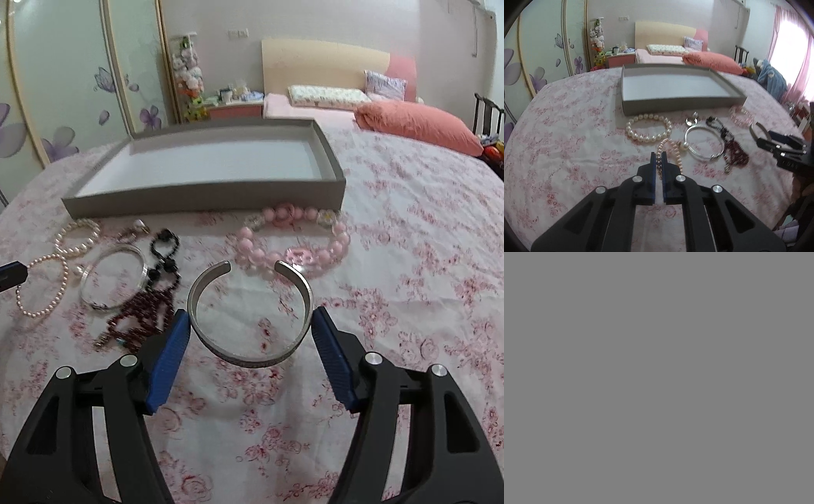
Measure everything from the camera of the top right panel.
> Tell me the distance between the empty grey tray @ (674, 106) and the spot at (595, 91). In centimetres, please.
Estimated: 21.1 centimetres.
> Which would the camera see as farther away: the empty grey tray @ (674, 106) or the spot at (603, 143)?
It would be the empty grey tray @ (674, 106).
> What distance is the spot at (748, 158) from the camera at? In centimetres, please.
The camera is 16.5 centimetres from the spot at (748, 158).
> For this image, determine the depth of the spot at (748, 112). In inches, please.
Maybe 10.6 inches.
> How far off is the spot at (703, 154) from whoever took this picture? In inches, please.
About 6.8 inches.
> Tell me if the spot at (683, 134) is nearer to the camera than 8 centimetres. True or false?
False
